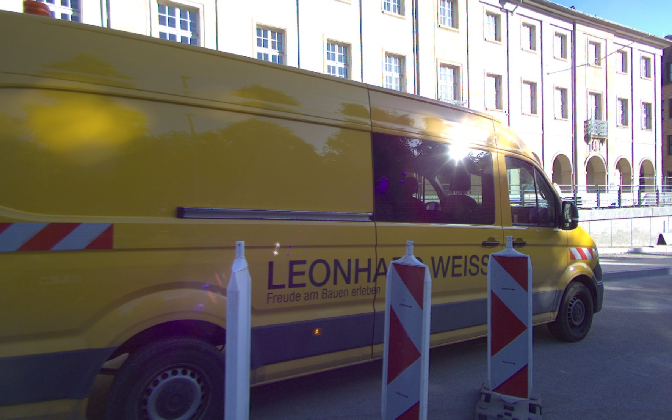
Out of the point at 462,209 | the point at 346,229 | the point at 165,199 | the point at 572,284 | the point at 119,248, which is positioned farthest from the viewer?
the point at 572,284

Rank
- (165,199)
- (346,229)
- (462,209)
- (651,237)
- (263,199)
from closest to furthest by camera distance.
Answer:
(165,199) < (263,199) < (346,229) < (462,209) < (651,237)

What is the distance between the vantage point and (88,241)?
1.98 m

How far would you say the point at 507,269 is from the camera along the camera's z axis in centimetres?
273

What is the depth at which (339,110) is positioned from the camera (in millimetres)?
2928

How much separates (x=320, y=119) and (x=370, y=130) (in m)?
0.46

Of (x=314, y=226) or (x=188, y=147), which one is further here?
(x=314, y=226)

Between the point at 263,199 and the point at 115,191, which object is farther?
the point at 263,199

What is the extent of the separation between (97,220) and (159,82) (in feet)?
2.83

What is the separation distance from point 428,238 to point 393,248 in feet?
1.26

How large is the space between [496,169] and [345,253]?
6.49ft

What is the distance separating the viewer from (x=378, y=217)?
3013 mm

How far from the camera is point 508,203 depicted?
121 inches

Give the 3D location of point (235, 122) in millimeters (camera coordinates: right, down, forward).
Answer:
(-668, -557, 2492)

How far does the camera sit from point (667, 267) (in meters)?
10.5

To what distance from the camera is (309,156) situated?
2.74 meters

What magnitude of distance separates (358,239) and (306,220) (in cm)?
46

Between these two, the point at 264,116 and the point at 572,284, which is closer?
the point at 264,116

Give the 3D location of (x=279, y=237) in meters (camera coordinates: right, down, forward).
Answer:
(-0.39, 0.18, 2.56)

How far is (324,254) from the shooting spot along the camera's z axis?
8.99 ft

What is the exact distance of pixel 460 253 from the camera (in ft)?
11.2

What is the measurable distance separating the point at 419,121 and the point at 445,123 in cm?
34

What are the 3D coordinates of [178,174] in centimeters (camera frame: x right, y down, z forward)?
(-96, -21, 230)
